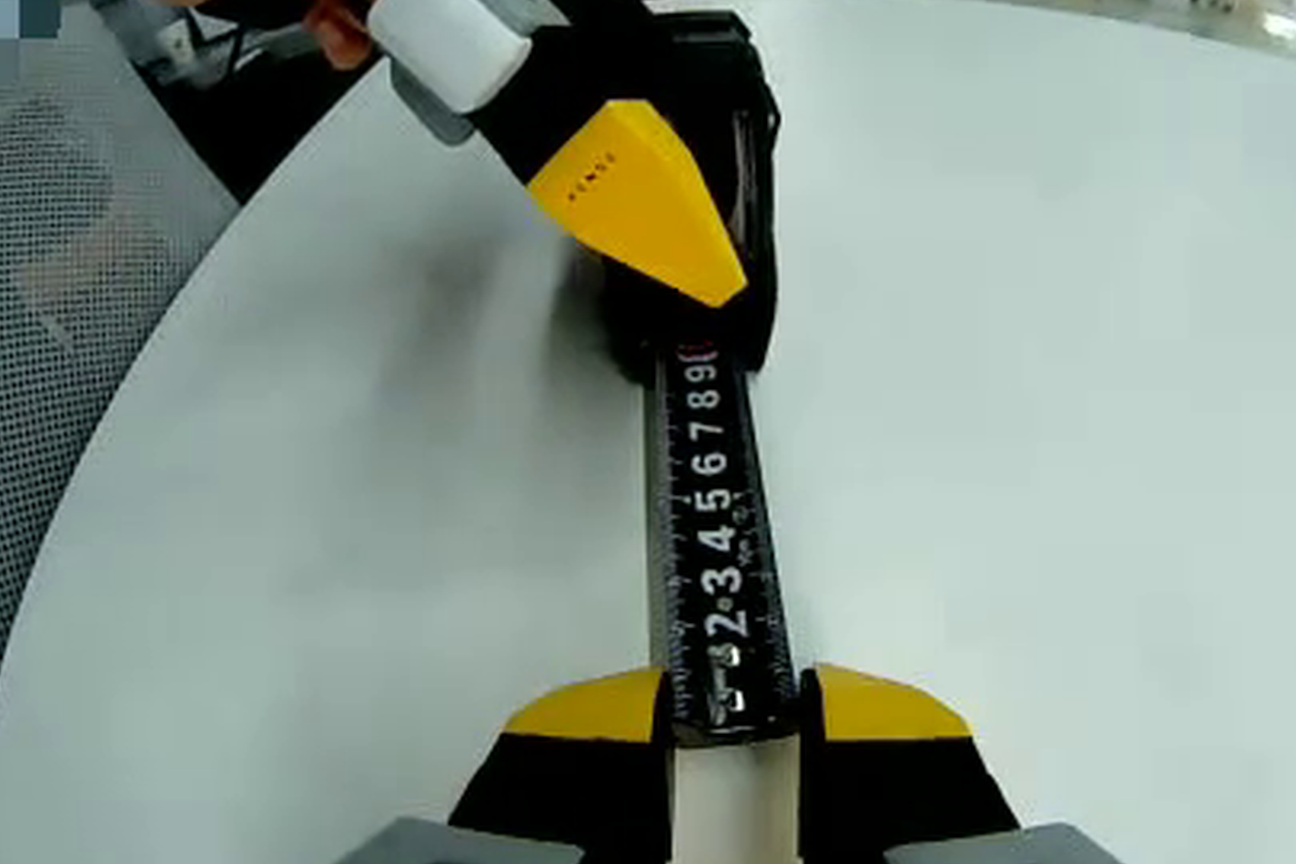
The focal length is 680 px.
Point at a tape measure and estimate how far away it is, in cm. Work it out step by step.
Pixel: (712, 529)
Edge pixels: (657, 551), (771, 534)
Apparent span = √((771 − 657)² + (551 − 534)²) = 115 px
Physical span ≈ 2.3 cm
Depth = focal length × physical span / apparent span = 680 × 2.3 / 115 = 13.6 cm
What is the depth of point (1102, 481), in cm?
16.4
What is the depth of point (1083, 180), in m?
0.279
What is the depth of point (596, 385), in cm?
19.2
